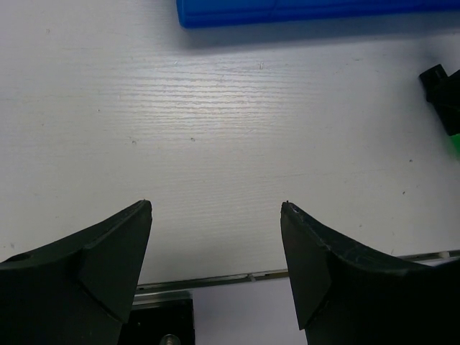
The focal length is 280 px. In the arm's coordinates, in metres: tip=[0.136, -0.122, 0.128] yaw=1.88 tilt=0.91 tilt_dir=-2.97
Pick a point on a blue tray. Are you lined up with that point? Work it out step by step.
Blue tray: at (197, 14)
Where the gripper would land if it went straight down: (197, 194)
Error right in the image ≈ -0.003 m
Error up in the image ≈ 0.157 m
Image right, in the arm's axes = (cos(yaw), sin(yaw)) = (cos(1.88), sin(1.88)) = (-0.304, 0.953)
Image up, in the arm's axes = (-sin(yaw), cos(yaw)) = (-0.953, -0.304)
Move = error right × image right + error up × image up = -0.003 × (-0.304, 0.953) + 0.157 × (-0.953, -0.304) = (-0.149, -0.051) m
Goal = tip + move = (0.136, -0.122) + (-0.149, -0.051) = (-0.013, -0.173) m
Distance to move = √((-0.149)² + (-0.051)²) = 0.157 m
Lined up (within 0.02 m)? 0.157 ≥ 0.02, so no
